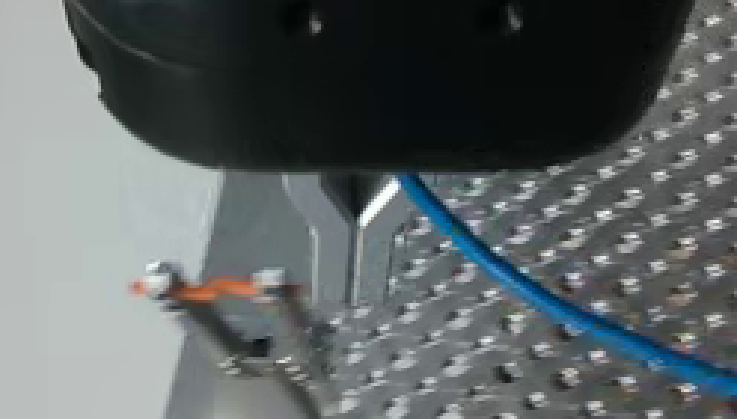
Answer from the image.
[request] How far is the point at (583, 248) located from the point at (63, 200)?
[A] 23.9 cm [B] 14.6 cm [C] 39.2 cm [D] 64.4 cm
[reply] A
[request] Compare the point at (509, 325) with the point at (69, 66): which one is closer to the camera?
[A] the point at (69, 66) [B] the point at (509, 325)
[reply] B
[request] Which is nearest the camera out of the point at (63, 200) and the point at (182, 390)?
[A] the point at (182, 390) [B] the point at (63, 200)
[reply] A
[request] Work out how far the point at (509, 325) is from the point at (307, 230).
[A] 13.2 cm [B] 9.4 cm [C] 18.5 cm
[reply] B
